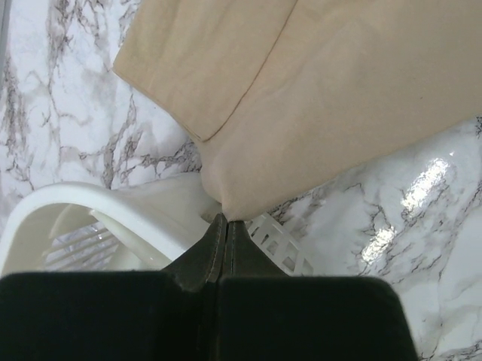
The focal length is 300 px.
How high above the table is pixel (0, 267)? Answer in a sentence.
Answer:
Its height is 0.165 meters.
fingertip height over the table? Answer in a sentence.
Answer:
The drop is 0.154 meters.
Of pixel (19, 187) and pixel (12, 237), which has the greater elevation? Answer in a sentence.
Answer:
Pixel (12, 237) is higher.
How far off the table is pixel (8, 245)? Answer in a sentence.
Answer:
Its height is 0.164 meters.
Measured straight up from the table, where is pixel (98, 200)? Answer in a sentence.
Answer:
Its height is 0.163 meters.
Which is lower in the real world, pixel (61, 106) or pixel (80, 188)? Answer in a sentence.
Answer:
It's pixel (61, 106).
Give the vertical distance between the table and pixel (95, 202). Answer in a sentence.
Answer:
Its height is 0.163 meters.
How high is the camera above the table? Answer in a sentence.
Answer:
It's 0.282 meters up.
